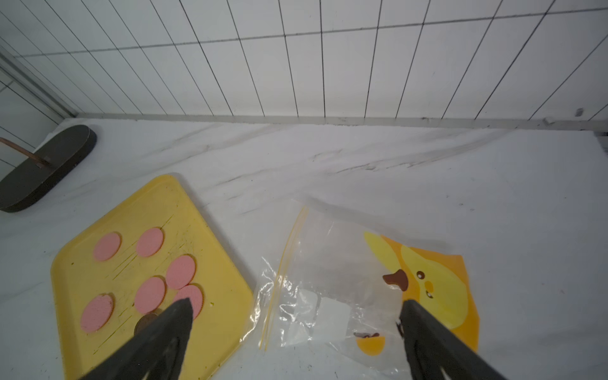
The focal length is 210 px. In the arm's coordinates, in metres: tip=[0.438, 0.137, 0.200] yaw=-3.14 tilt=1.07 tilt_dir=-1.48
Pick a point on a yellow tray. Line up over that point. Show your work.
Yellow tray: pixel (161, 206)
Where the gripper would land: (320, 333)
Offset right in the image: about -0.264 m
Offset up in the image: about 0.171 m
Image right, in the arm's axes = (cos(yaw), sin(yaw)) = (cos(-3.14), sin(-3.14)) = (-1.000, -0.002)
Image up, in the arm's axes = (-sin(yaw), cos(yaw)) = (0.002, -1.000)
Move = offset right * image right + offset up * image up = -0.264 * (-1.000, -0.002) + 0.171 * (0.002, -1.000) = (0.264, -0.170) m
New position = tip + move = (0.438, 0.137) + (0.264, -0.170) = (0.702, -0.033) m
Distance to move = sqrt(0.264^2 + (-0.170)^2) = 0.314 m
Lined up to begin with (within 0.02 m)? 0.314 >= 0.02, so no
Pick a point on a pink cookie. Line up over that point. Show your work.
Pink cookie: pixel (98, 310)
Where the gripper would land: (320, 333)
Offset right in the image: about -0.301 m
Offset up in the image: about 0.022 m
Image right, in the arm's axes = (cos(yaw), sin(yaw)) = (cos(-3.14), sin(-3.14)) = (-1.000, -0.002)
Image up, in the arm's axes = (-sin(yaw), cos(yaw)) = (0.002, -1.000)
Move = offset right * image right + offset up * image up = -0.301 * (-1.000, -0.002) + 0.022 * (0.002, -1.000) = (0.301, -0.021) m
New position = tip + move = (0.438, 0.137) + (0.301, -0.021) = (0.739, 0.116) m
Distance to move = sqrt(0.301^2 + (-0.021)^2) = 0.302 m
Lined up to begin with (within 0.02 m)? 0.302 >= 0.02, so no
